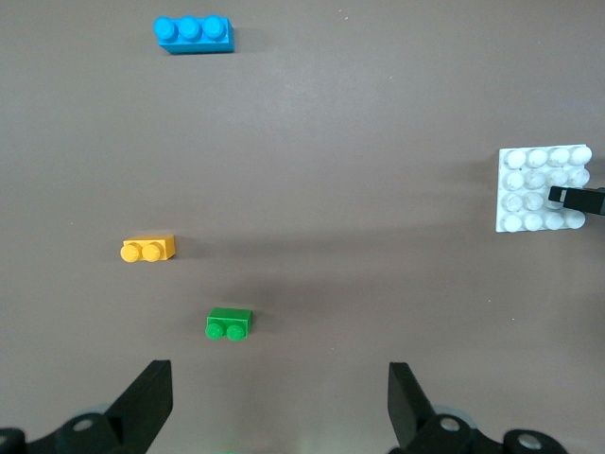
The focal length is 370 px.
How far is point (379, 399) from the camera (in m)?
0.631
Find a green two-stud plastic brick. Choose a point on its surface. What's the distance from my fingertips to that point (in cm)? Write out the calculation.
Where the fingertips would meet: pixel (282, 369), depth: about 16.4 cm
Green two-stud plastic brick: pixel (232, 323), depth: about 56.0 cm
Forward = object depth - fingertip depth = 56.0 - 16.4 = 39.6 cm
Right of the fingertips: about -10.2 cm
Down from the fingertips: about 8.0 cm
Total distance = sqrt(forward^2 + right^2 + down^2) = sqrt(39.6^2 + (-10.2)^2 + 8.0^2) = 41.7 cm
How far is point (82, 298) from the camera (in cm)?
59.1
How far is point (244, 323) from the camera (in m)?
0.562
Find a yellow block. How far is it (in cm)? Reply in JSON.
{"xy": [147, 248], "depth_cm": 52.7}
